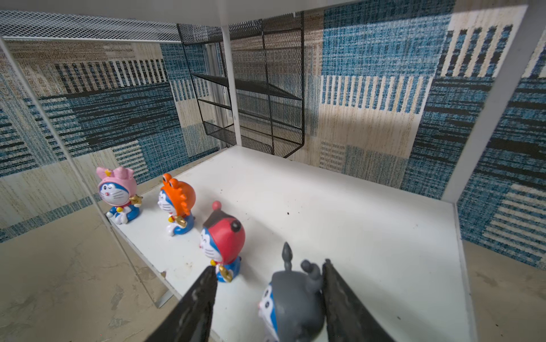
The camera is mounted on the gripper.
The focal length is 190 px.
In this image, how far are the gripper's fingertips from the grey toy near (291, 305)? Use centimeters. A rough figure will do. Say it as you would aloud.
Two centimetres
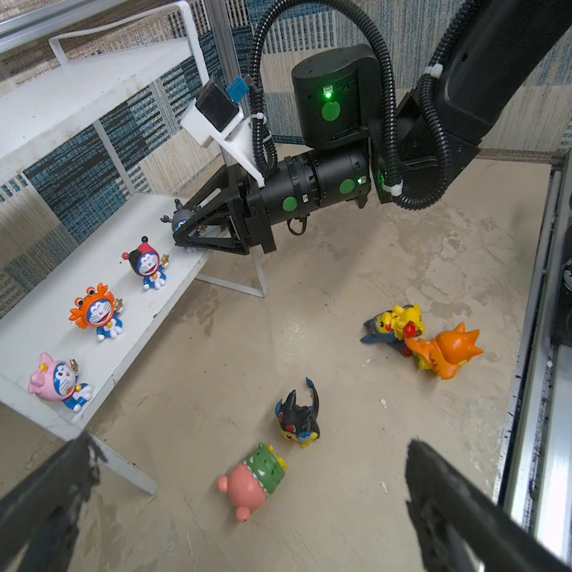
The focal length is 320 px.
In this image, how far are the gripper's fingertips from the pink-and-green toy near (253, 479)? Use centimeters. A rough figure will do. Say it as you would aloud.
Twenty-six centimetres
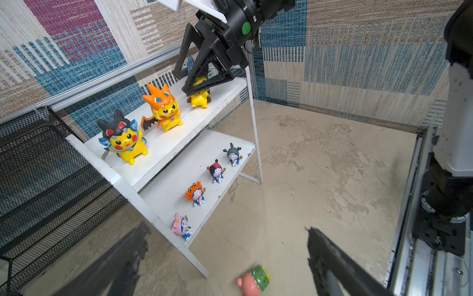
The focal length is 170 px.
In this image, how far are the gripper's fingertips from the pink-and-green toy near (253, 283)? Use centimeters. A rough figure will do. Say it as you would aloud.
Thirty-four centimetres
